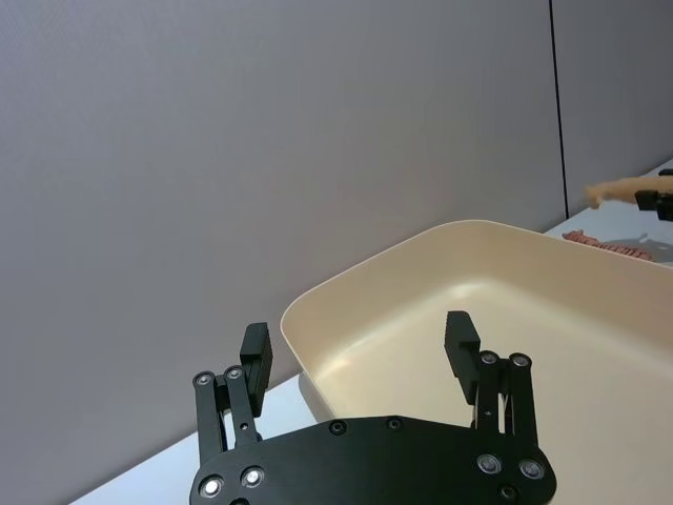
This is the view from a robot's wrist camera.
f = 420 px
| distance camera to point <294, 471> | 11.0 cm |
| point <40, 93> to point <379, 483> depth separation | 16.5 cm |
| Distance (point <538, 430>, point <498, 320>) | 13.1 cm |
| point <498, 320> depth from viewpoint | 40.0 cm |
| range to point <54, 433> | 32.6 cm |
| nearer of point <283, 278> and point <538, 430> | Point <538, 430> |
